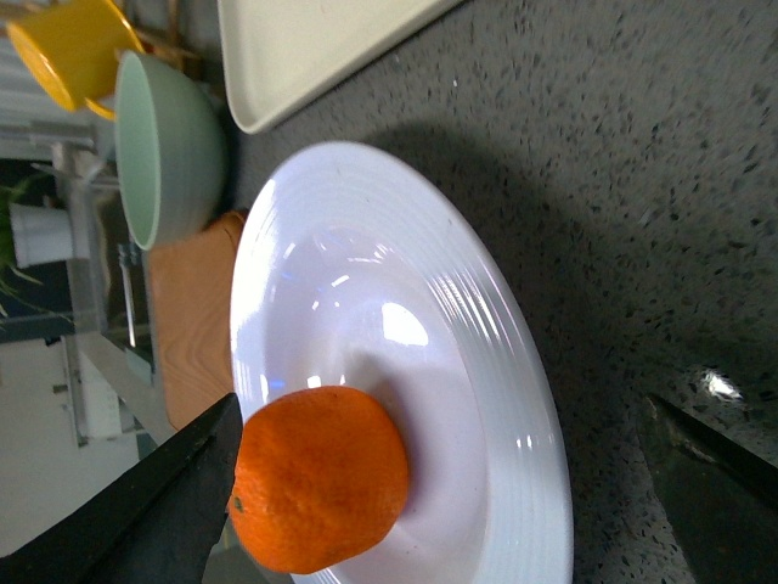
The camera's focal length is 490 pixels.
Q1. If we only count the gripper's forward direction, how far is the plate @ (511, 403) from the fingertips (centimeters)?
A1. Around 1.6 centimeters to go.

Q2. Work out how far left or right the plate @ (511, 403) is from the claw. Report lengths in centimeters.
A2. Estimate: 2.2 centimeters to the right.

